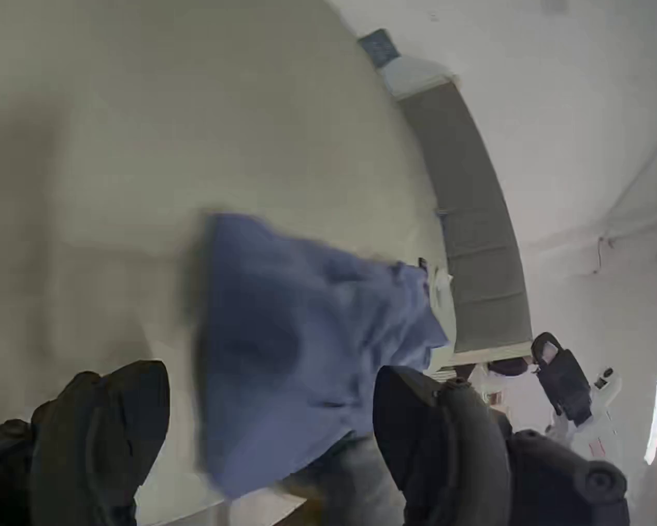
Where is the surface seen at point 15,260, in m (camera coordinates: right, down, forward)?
(-0.111, 0.002, 0.064)

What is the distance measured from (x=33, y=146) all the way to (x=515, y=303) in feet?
3.706

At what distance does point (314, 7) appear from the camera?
524mm

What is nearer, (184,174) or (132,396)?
(132,396)

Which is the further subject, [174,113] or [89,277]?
[174,113]

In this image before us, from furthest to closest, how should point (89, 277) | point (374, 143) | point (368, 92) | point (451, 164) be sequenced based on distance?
point (451, 164) > point (368, 92) > point (374, 143) > point (89, 277)

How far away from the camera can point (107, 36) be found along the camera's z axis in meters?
0.100

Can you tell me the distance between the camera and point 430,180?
1103mm

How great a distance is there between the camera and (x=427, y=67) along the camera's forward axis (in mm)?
1150

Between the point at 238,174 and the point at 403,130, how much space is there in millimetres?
979

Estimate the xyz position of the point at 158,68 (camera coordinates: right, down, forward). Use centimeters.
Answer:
(-10.2, -12.2, 13.4)

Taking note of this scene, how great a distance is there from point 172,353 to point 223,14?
298 millimetres

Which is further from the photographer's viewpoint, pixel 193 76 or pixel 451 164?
pixel 451 164

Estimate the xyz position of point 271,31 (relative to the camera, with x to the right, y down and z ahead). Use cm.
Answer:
(-5.9, -28.6, 28.4)

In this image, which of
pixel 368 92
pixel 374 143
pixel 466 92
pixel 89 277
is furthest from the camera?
pixel 466 92

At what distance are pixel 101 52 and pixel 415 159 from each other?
1.044 metres

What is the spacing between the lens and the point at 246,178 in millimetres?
196

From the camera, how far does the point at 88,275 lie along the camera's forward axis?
0.301 ft

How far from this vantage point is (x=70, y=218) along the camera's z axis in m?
0.086

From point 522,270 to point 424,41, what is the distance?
1.003 m

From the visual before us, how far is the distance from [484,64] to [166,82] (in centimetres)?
156.3

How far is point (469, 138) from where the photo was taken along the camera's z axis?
1.063 metres

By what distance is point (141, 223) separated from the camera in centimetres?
11.8
